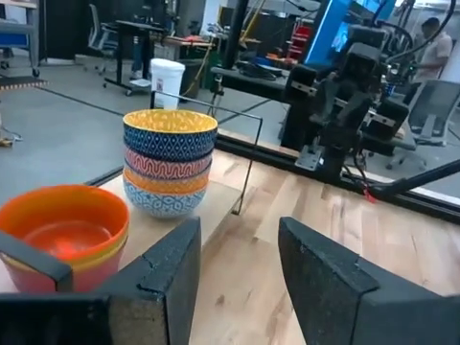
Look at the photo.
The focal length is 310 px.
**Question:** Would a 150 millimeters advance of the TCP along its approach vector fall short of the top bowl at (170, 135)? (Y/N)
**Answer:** Y

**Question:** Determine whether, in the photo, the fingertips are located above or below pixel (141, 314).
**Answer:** The fingertips appear above pixel (141, 314) in the photo.

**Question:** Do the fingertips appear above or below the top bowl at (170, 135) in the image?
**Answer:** In the image, the fingertips are below the top bowl at (170, 135).

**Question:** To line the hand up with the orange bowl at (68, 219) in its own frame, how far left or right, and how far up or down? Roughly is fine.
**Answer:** The gripper should go 17 centimeters to the left and 11 centimeters down.

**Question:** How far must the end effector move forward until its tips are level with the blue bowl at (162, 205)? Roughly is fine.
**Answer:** 26 centimeters in the pointing direction.

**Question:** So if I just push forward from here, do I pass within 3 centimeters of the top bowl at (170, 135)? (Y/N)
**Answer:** N

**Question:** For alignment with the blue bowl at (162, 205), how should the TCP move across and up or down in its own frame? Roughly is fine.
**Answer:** Aligning the claw with the blue bowl at (162, 205) in gripper coordinates takes 8 centimeters to the left and 12 centimeters down.

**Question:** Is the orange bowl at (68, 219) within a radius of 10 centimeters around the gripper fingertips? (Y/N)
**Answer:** N

